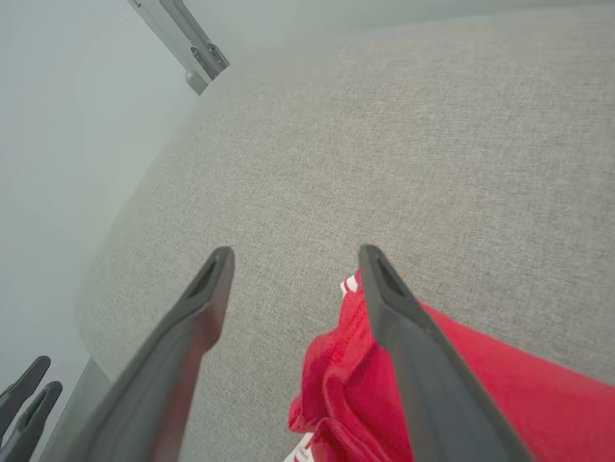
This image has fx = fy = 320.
nearer the camera? the point at (489,422) or the point at (270,303)
point at (489,422)

How far away does the point at (430,58) sit from the point where this was shot? Measure in centimeters. Round it.
30

I'd like the distance from the camera to the point at (184,174). Measure in centimeters. Round it.
40

Using depth, how far is the point at (430,58) from the point at (270,303)? Measure in centimeters. Round it.
27

